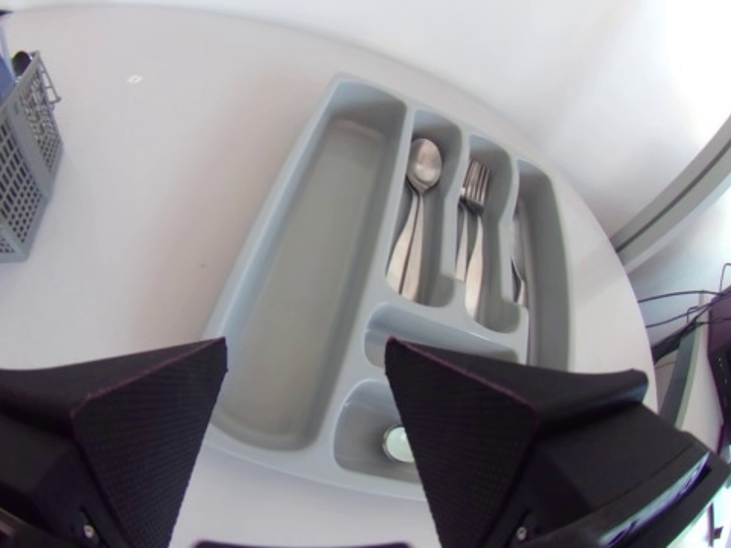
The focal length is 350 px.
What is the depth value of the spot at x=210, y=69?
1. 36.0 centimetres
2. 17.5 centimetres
1
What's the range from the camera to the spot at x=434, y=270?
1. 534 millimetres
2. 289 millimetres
2
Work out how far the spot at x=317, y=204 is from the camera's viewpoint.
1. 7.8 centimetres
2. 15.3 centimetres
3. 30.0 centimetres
3
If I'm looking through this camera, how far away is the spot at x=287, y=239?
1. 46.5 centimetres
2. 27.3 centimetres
2
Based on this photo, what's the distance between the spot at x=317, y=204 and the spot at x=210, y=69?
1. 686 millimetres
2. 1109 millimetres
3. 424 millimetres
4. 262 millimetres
4
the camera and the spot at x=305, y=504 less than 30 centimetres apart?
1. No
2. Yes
2
